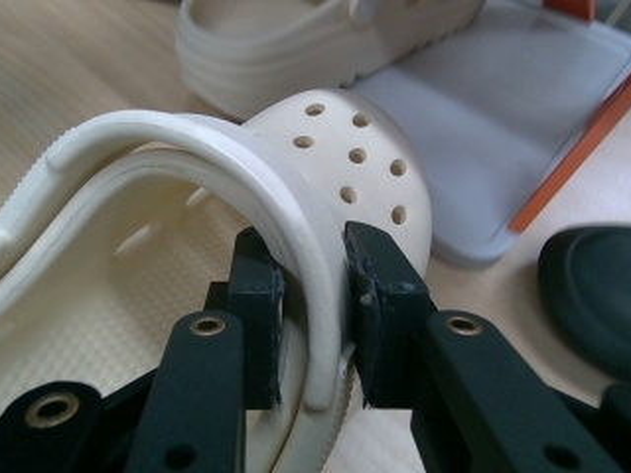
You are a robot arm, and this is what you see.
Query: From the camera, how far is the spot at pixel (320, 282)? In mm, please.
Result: About 84 mm.
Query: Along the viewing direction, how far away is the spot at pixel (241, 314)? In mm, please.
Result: About 75 mm.
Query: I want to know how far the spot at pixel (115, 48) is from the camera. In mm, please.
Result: About 302 mm.
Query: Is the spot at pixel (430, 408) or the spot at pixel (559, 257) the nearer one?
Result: The spot at pixel (430, 408).
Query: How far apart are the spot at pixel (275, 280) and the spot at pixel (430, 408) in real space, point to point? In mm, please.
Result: About 34 mm.
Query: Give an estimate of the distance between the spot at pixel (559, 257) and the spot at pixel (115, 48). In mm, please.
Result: About 313 mm.
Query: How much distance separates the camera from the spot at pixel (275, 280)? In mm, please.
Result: About 82 mm.
